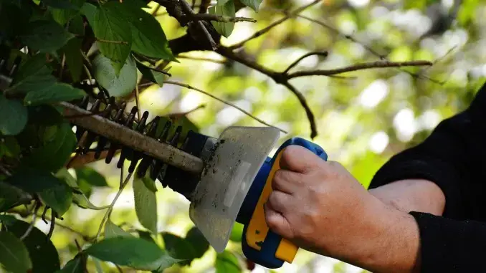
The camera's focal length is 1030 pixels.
Along the viewing direction, how far away is the metal blade bar seen at (x=132, y=139)? A rough figure will do.
1.3 metres.
Which is at less depth: the spot at pixel (x=20, y=179) or the transparent plastic guard?
The spot at pixel (x=20, y=179).
Depth reading at the blue plastic housing? A rough figure will do.
1.4 metres.
